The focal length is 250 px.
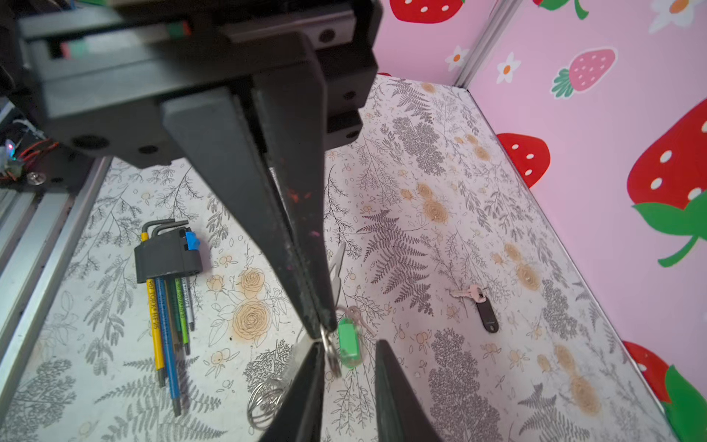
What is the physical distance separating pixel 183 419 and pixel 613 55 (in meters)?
0.75

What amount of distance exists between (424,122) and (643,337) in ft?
1.63

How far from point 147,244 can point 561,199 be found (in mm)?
672

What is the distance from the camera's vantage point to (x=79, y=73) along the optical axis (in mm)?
61

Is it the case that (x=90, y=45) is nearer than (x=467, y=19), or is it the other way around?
(x=90, y=45)

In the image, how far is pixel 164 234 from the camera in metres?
0.27

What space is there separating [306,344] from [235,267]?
11.8 cm

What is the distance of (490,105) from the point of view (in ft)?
2.10

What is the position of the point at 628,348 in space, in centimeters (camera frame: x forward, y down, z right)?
(39.2, 19.9, 44.3)

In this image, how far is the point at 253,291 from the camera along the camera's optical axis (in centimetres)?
28.8

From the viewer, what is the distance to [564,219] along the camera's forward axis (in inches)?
18.89

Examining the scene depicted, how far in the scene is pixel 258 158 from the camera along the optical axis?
0.07m

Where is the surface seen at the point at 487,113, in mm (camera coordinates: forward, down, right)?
(648, -250, 362)

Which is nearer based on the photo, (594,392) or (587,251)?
(594,392)

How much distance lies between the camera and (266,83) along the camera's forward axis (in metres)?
0.07

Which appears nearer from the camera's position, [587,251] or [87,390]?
[87,390]

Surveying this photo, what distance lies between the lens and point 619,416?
31.8 centimetres
